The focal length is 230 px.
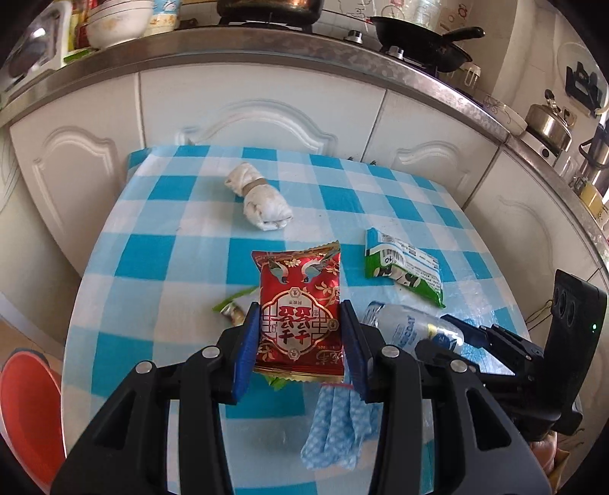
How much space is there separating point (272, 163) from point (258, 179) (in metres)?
0.109

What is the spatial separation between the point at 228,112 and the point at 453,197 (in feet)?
1.985

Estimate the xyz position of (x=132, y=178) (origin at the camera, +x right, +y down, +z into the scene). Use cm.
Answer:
(-23.9, -9.9, 25.6)

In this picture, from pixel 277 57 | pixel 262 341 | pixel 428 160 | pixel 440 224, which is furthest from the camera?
pixel 428 160

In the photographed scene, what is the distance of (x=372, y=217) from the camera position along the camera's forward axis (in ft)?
1.002

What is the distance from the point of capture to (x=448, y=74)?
22.87 inches

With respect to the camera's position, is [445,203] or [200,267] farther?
[445,203]

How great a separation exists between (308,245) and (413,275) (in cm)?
11.5

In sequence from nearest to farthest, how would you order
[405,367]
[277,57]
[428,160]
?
1. [405,367]
2. [277,57]
3. [428,160]

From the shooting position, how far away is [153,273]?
181 millimetres

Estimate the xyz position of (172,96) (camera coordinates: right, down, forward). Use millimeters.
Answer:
(-200, -237, 265)

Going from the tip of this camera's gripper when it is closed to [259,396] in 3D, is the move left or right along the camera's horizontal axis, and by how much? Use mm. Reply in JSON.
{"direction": "left", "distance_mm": 29}

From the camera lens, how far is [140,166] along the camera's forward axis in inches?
10.67

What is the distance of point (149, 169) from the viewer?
0.912ft

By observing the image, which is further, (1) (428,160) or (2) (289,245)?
(1) (428,160)

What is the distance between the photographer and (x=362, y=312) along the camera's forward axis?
0.205m

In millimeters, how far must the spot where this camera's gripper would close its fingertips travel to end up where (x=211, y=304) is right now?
88

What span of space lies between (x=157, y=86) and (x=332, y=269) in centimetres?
37.2

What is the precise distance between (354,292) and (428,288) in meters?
0.087

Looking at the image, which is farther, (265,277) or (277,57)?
(277,57)

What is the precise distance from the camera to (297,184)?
31.7 cm

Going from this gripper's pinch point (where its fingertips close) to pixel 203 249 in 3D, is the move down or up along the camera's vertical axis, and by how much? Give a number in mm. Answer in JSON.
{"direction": "up", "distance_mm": 34}

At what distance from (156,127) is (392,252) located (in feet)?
1.319

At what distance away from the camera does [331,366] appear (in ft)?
0.338

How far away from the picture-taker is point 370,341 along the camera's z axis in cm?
8.5

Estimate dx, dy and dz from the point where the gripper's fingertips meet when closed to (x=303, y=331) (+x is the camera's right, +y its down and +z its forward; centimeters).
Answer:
(0.2, 0.6, -2.1)

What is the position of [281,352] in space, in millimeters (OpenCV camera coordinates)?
(-10, 51, 106)
